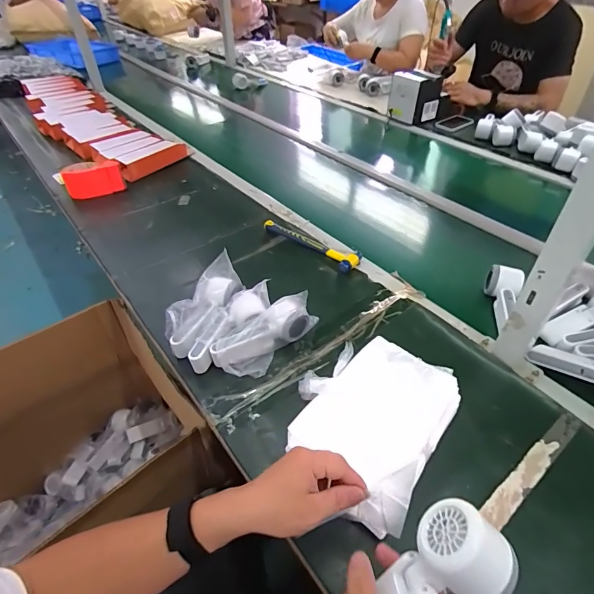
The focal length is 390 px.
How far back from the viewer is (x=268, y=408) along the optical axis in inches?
22.45

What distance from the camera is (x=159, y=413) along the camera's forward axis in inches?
42.57

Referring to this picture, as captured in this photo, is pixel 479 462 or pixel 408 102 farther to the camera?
pixel 408 102

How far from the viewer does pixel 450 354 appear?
2.025 feet

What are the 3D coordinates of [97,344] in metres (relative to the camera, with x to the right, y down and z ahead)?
(-0.490, 0.118, 0.954)

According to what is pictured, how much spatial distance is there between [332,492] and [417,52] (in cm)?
204.6

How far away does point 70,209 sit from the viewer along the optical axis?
100.2cm

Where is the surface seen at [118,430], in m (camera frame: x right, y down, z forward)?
(-0.483, 0.361, 1.051)

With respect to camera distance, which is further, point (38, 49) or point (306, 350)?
point (38, 49)

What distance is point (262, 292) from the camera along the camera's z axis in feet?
2.170

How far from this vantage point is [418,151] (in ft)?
4.785

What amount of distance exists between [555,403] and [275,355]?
0.421 m

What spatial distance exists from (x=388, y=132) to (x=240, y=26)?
1.524 meters

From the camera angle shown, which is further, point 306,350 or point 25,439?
point 25,439

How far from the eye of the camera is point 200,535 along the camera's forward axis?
355 mm

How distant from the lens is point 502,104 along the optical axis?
1392 millimetres

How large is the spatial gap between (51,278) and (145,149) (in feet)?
3.816

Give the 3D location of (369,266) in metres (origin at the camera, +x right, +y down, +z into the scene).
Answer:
(0.149, -0.062, 0.799)

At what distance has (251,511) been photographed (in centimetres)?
35.4

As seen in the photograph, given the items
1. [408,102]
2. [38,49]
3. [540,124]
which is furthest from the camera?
[38,49]

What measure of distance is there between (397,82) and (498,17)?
0.571m

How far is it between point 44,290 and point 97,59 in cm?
128.3

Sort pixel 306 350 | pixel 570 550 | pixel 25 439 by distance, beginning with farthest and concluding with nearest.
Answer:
pixel 25 439 → pixel 306 350 → pixel 570 550
